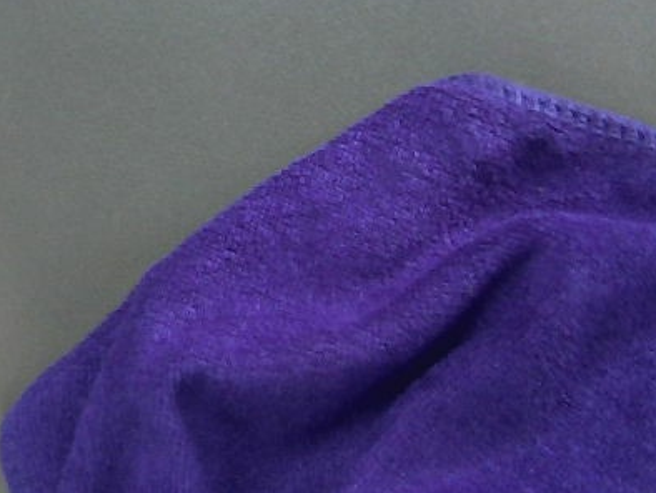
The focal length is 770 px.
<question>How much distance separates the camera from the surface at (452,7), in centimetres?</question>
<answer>17.3 cm from the camera.</answer>
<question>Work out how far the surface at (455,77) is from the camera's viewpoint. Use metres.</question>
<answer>I'd estimate 0.164 m.</answer>
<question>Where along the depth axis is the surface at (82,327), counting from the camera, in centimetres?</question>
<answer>About 17.7 cm from the camera.</answer>
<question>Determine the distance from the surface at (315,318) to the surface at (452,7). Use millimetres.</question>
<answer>Around 76 mm.</answer>
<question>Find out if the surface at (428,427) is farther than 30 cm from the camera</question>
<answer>No</answer>
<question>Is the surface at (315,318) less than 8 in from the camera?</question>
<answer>Yes</answer>
